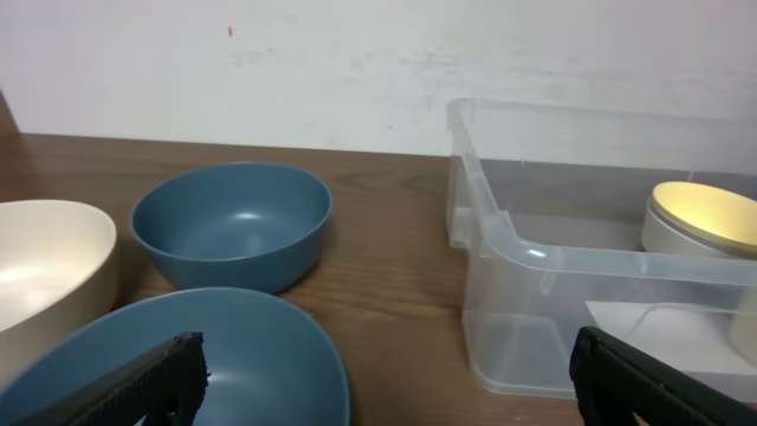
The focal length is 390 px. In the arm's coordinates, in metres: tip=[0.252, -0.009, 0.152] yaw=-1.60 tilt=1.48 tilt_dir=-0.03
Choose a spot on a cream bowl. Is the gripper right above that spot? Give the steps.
Cream bowl: pixel (72, 256)
Spot straight below the gripper: below the image
Offset right in the image ≈ -0.256 m
Offset up in the image ≈ 0.197 m
Image right, in the arm's axes = (cos(yaw), sin(yaw)) = (cos(-1.60), sin(-1.60)) = (-0.029, -1.000)
Image up, in the arm's axes = (-sin(yaw), cos(yaw)) = (1.000, -0.029)
Move = offset right * image right + offset up * image up = -0.256 * (-0.029, -1.000) + 0.197 * (1.000, -0.029) = (0.204, 0.250) m
Goal = tip + move = (0.252, -0.009) + (0.204, 0.250) = (0.456, 0.241) m
Distance to move = sqrt(0.204^2 + 0.250^2) = 0.323 m
Lined up (within 0.02 m)? 0.323 >= 0.02, so no
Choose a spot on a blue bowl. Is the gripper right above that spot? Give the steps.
Blue bowl: pixel (230, 220)
Spot straight below the gripper: below the image
Offset right in the image ≈ -0.148 m
Offset up in the image ≈ 0.278 m
Image right, in the arm's axes = (cos(yaw), sin(yaw)) = (cos(-1.60), sin(-1.60)) = (-0.029, -1.000)
Image up, in the arm's axes = (-sin(yaw), cos(yaw)) = (1.000, -0.029)
Move = offset right * image right + offset up * image up = -0.148 * (-0.029, -1.000) + 0.278 * (1.000, -0.029) = (0.282, 0.140) m
Goal = tip + move = (0.252, -0.009) + (0.282, 0.140) = (0.534, 0.131) m
Distance to move = sqrt(0.282^2 + 0.140^2) = 0.315 m
Lined up (within 0.02 m)? 0.315 >= 0.02, so no
